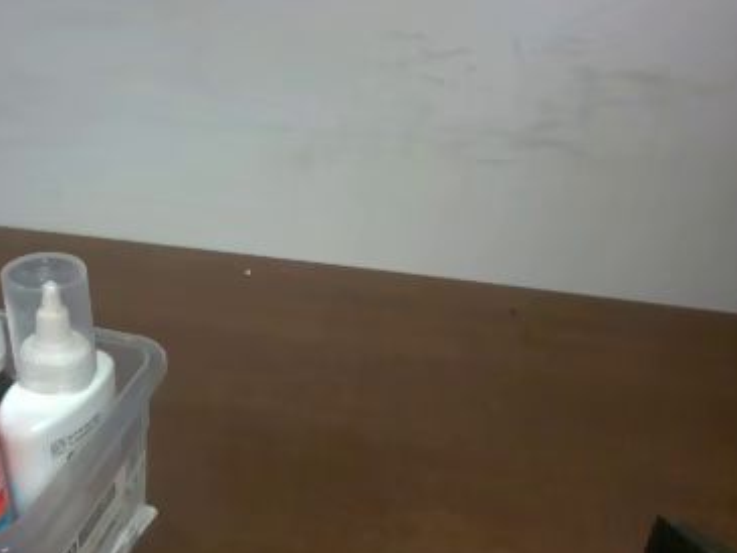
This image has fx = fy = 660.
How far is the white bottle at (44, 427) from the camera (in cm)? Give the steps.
True size ~ 7.3 cm
Opposite edges: (14, 507), (81, 334)
Size in the image = sqrt((81 - 14)**2 + (507 - 334)**2) = 186 px
Depth = focal length * true size / size in the image = 660 * 7.3 / 186 = 25.9 cm
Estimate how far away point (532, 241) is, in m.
0.600
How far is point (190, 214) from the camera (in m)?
0.640
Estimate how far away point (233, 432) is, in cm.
40.0
